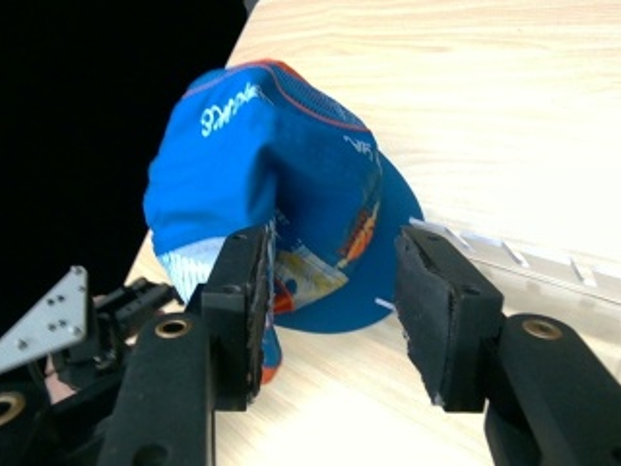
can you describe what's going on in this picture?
a black two-jaw gripper is reaching over a light wood-grain table, with a blue printed cap sitting between and behind its jaws. a clear plastic-looking piece with a notched edge lies on the right, and the area off the table at upper left is very dark.
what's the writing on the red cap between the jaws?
the cap is actually blue, with some white lettering on it.
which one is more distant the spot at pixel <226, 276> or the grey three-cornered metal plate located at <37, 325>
grey three-cornered metal plate located at <37, 325>
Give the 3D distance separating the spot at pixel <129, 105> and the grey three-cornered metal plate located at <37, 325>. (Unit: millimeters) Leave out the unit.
1048
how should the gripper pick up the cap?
gently pinch the soft fabric
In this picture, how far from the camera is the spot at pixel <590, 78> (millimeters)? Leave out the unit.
343
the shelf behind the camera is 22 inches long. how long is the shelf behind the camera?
22 inches
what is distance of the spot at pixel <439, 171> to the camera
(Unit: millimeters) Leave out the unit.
387
